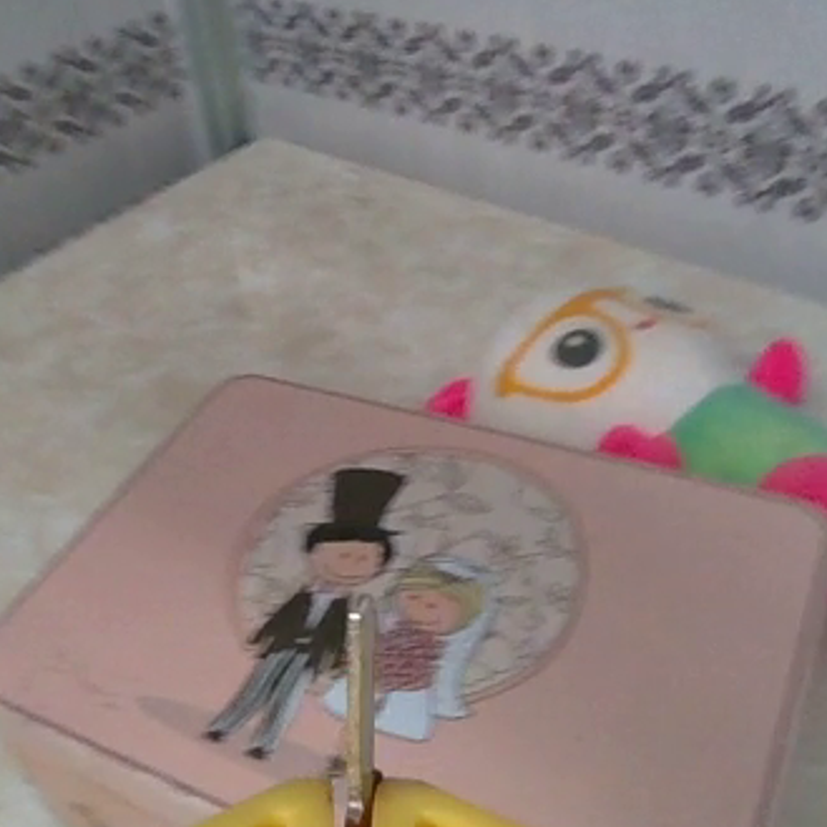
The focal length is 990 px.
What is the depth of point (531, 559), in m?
0.33
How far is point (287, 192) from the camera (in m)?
0.74
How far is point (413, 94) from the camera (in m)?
0.70
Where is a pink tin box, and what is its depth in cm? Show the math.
Pixel: (599, 627)
Edges: (40, 578), (787, 751)
Span in the image = sqrt((787 - 40)^2 + (751 - 578)^2) = 767 px
Real span: about 24.1 cm
Distance = focal length * real span / span in the image = 990 * 24.1 / 767 = 31.1 cm
